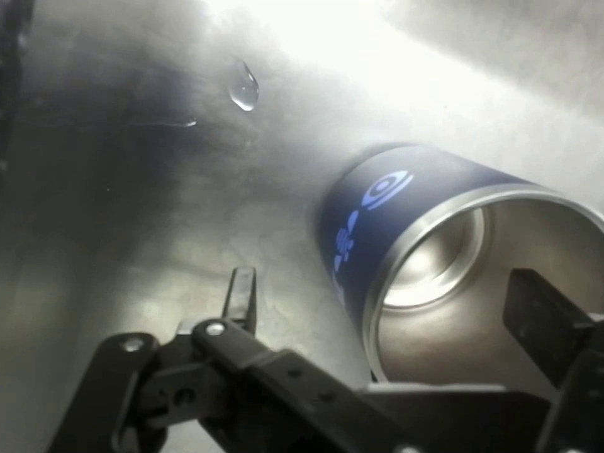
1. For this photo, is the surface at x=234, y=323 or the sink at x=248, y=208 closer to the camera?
The surface at x=234, y=323.
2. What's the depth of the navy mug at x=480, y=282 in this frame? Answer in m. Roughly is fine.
Approximately 0.22 m.
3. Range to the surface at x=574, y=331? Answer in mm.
Approximately 124 mm.
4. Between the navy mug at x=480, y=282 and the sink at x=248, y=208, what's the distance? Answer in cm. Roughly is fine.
Approximately 12 cm.
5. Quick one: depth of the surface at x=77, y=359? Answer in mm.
Approximately 235 mm.
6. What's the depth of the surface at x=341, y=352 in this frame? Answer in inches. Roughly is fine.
Approximately 10 in.
